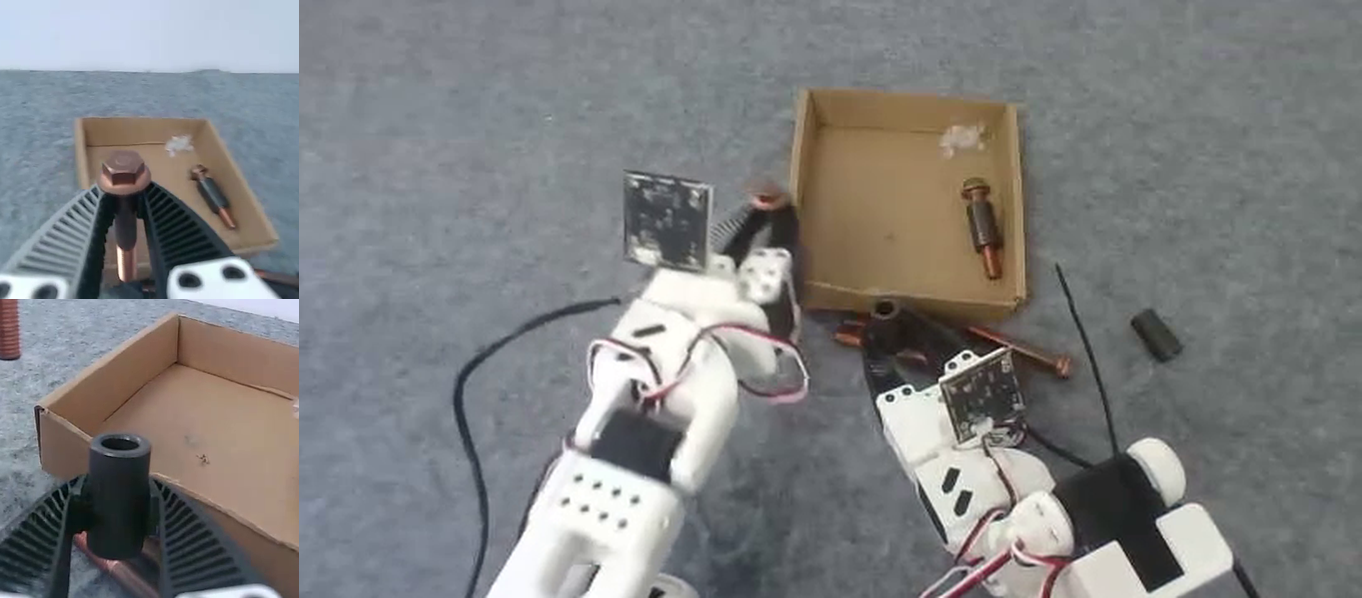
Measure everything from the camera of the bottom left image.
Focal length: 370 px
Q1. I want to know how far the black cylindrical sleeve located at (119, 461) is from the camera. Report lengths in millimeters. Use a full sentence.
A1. In this image, the depth of the black cylindrical sleeve located at (119, 461) is roughly 102 mm.

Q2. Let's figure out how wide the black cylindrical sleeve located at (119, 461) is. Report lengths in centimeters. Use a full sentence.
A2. Measured across, the black cylindrical sleeve located at (119, 461) comes to 2 cm.

